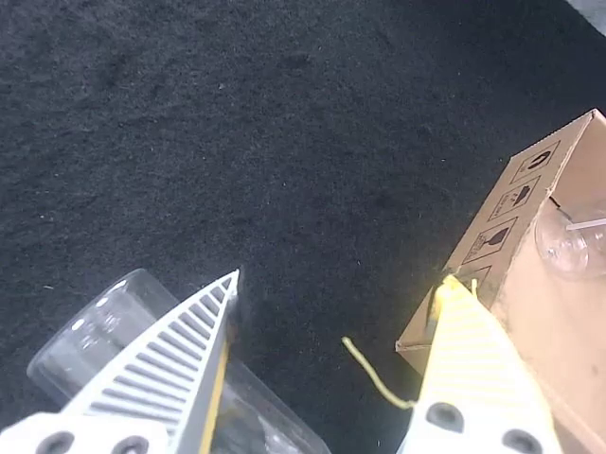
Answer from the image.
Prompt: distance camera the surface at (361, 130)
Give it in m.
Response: 0.221 m.

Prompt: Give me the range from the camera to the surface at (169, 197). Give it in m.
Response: 0.173 m.

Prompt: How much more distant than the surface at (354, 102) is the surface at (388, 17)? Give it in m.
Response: 0.035 m.

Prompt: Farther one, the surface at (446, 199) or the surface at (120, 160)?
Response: The surface at (446, 199).

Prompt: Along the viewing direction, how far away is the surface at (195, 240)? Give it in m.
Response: 0.170 m.

